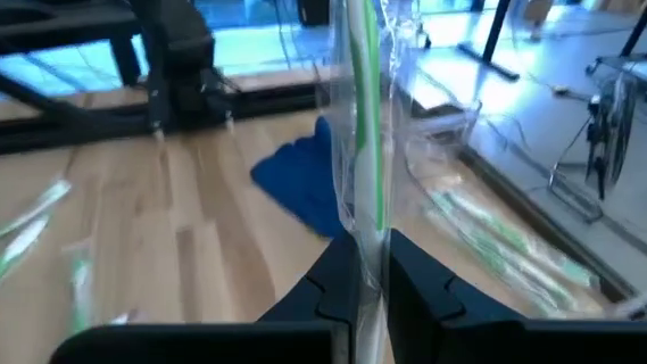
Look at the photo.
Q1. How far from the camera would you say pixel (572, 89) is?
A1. About 2.777 m.

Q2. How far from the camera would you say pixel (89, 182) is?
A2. About 0.489 m.

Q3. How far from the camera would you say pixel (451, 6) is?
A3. About 3.914 m.

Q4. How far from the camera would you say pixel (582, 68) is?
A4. About 3.110 m.

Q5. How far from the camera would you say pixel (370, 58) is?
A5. About 0.093 m.

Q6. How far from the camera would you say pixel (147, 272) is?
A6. About 0.383 m.

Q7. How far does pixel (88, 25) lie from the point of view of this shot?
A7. About 0.810 m.

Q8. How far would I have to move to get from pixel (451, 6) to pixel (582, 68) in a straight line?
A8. About 1.500 m.

